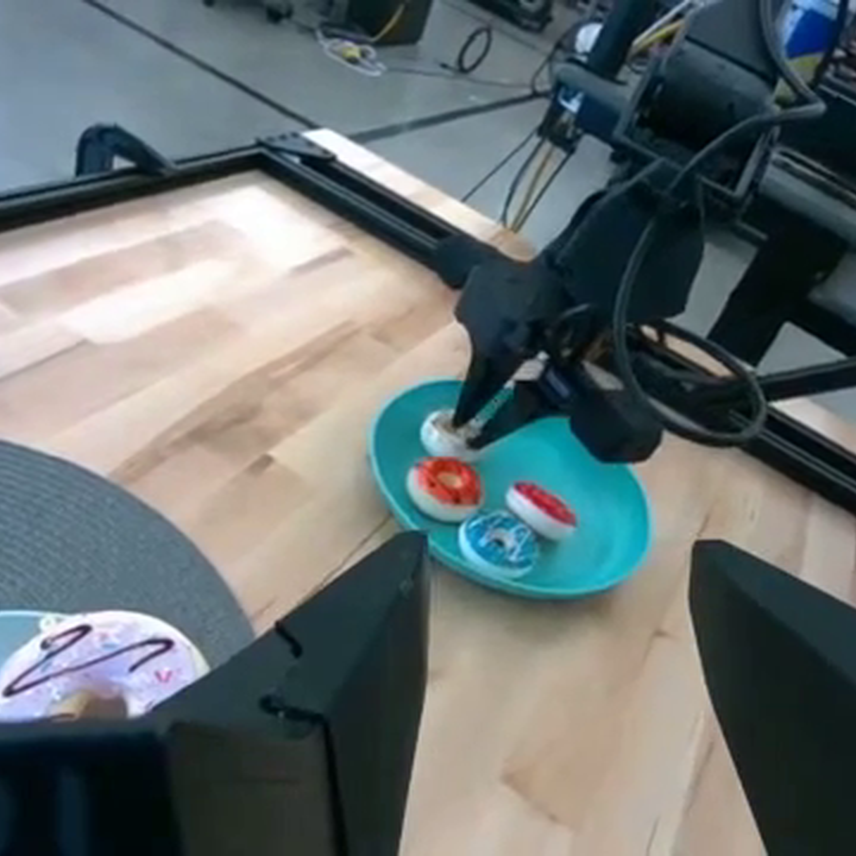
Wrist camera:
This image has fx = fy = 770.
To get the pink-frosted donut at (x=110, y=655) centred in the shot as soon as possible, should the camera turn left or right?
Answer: left
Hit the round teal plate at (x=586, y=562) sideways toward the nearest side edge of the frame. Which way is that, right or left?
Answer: right
